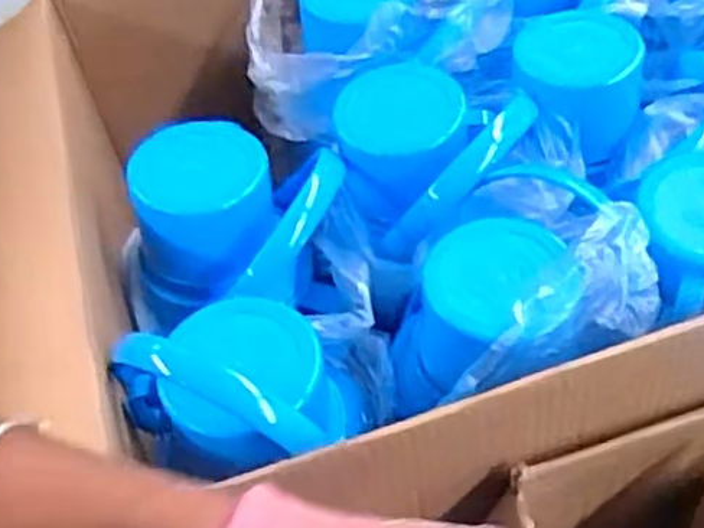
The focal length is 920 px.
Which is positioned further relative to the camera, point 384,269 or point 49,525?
point 384,269

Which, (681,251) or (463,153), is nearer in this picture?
(681,251)

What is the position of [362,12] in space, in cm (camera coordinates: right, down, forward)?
(0.9, -21.4, 78.6)

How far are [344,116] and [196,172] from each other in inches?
4.98

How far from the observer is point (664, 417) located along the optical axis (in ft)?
1.924

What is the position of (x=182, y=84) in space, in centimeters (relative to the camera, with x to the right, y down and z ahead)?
(-16.8, -17.8, 92.4)

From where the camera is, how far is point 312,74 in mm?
772

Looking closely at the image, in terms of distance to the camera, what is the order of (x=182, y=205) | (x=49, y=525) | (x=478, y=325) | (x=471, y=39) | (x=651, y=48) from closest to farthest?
(x=49, y=525) → (x=478, y=325) → (x=182, y=205) → (x=471, y=39) → (x=651, y=48)

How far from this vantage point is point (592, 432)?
1.882ft

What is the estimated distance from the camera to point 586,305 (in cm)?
55.6

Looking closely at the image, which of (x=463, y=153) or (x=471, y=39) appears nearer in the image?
(x=463, y=153)

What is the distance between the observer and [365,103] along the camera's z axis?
0.725 m

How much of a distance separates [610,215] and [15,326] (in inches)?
16.75

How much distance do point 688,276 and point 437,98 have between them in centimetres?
23.6

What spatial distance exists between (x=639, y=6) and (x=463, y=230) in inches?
12.01

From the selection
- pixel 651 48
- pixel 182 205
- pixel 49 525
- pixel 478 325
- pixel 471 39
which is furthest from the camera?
pixel 651 48

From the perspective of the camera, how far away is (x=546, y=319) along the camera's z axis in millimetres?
555

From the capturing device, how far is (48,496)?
0.302 m

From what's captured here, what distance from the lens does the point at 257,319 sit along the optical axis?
596 millimetres

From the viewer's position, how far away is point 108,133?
3.143 feet

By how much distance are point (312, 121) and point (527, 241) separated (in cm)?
29.4

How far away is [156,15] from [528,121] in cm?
38.7

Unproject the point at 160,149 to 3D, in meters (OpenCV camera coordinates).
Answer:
(-0.142, -0.086, 0.694)
